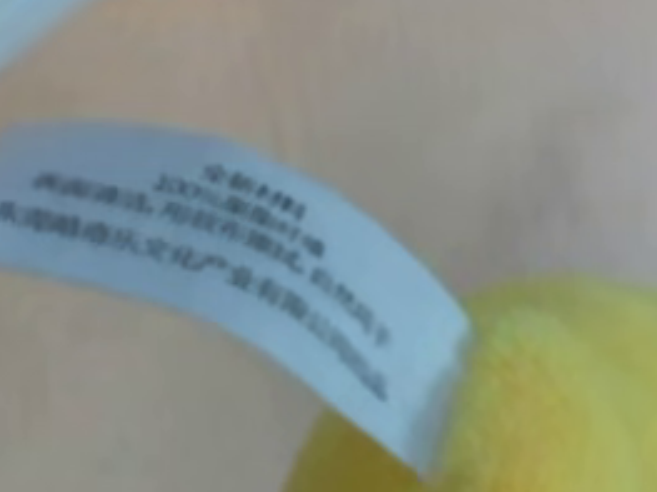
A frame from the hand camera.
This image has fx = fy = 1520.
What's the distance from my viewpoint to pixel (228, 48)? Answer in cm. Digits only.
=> 43.0
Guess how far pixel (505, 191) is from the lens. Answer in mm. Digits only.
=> 490
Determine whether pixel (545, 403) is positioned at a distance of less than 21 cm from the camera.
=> Yes.
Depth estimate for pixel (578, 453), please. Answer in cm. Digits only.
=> 10.7
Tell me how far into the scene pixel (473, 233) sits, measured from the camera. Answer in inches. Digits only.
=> 18.9
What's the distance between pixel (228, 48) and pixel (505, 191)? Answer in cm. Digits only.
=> 11.0
